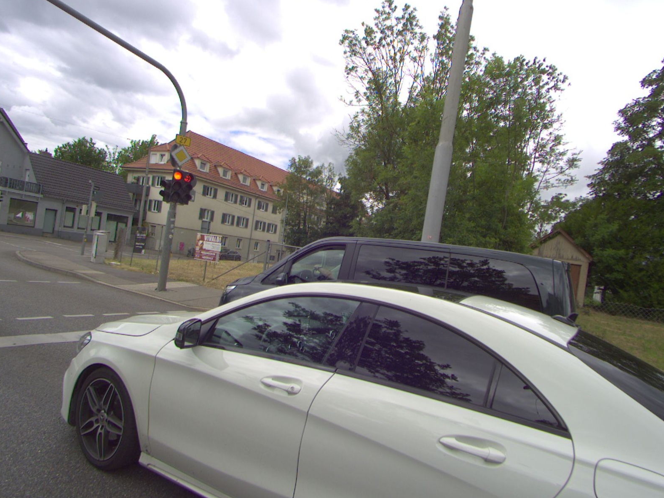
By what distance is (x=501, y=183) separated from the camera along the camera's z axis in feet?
37.5

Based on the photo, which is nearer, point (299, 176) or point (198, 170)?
point (299, 176)

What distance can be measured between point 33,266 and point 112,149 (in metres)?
53.0

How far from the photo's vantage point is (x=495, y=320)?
6.04ft

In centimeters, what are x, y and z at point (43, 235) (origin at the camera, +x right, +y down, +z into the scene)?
(-2581, -113, 3706)

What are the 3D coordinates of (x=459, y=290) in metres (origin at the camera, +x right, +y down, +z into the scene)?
(0.74, 0.23, 2.42)

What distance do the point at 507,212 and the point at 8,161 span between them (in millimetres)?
43231

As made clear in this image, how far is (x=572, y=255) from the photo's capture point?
845 inches

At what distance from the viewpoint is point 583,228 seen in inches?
860

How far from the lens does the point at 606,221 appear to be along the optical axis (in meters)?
21.3

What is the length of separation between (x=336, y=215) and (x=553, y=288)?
136 ft

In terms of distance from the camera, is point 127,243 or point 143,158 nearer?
point 127,243

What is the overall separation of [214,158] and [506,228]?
49289 mm

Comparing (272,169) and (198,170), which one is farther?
(272,169)

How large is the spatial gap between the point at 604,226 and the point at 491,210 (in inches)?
497

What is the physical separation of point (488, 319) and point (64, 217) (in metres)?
44.5

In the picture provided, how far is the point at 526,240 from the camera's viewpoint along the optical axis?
41.1 feet

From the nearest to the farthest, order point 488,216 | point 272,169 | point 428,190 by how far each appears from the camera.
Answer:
point 428,190 → point 488,216 → point 272,169

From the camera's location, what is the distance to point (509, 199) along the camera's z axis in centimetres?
1227

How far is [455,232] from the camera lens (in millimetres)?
10382

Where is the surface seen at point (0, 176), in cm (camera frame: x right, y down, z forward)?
(-2973, -623, 3728)

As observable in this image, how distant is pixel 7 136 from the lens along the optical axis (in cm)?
3739

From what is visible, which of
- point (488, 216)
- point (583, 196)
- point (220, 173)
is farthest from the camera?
point (220, 173)
